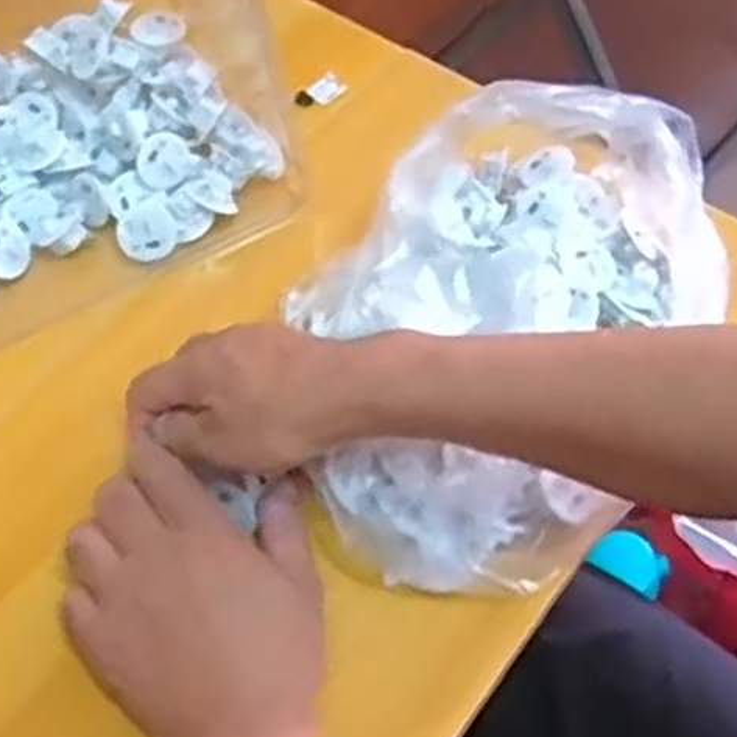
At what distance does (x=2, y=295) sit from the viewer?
0.63 meters

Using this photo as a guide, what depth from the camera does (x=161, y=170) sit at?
0.63 m

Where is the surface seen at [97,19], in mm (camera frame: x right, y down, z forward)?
(-162, -211, 643)

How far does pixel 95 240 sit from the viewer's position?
64.0 cm

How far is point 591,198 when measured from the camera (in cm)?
62.0

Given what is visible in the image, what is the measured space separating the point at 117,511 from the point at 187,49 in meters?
0.31

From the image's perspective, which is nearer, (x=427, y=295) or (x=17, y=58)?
(x=427, y=295)

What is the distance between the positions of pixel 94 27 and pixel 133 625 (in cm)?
36.1

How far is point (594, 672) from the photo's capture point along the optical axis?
619mm

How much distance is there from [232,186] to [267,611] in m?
0.27

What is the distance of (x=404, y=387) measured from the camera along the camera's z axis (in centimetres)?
43.9

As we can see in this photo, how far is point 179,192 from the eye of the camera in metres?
0.64

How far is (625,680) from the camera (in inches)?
24.02

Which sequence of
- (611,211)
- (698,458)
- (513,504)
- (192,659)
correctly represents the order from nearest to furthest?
(698,458), (192,659), (513,504), (611,211)

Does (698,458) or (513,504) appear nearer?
(698,458)

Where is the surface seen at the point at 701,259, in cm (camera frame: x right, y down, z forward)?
(18.0, -5.9, 55.6)

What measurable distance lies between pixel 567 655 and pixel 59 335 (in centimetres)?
34.3

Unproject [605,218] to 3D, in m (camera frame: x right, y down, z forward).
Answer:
(0.138, -0.088, 0.603)

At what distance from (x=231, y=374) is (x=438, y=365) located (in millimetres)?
104

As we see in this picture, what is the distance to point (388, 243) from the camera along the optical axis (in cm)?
57.2

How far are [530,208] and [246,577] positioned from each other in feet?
0.84

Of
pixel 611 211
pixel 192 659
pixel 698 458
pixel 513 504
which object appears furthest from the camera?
pixel 611 211
